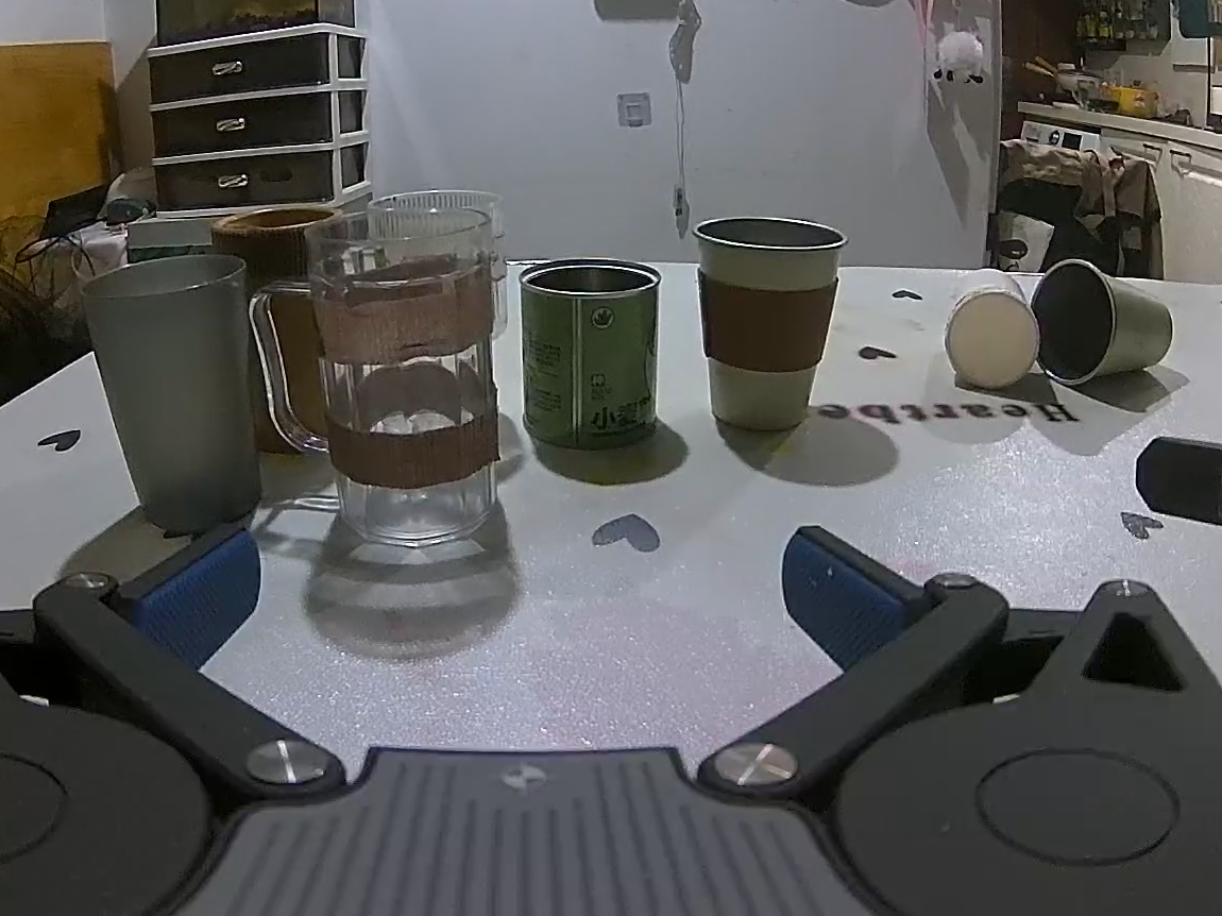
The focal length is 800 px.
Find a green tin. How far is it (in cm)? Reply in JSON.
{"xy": [593, 354], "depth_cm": 39.3}
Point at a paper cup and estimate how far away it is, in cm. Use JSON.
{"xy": [991, 329], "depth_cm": 44.1}
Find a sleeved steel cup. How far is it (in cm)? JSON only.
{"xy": [768, 322], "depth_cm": 39.5}
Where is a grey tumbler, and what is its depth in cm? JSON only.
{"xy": [173, 386], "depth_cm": 31.6}
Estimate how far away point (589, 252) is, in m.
1.40
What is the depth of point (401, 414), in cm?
31.0
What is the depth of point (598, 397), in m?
0.40
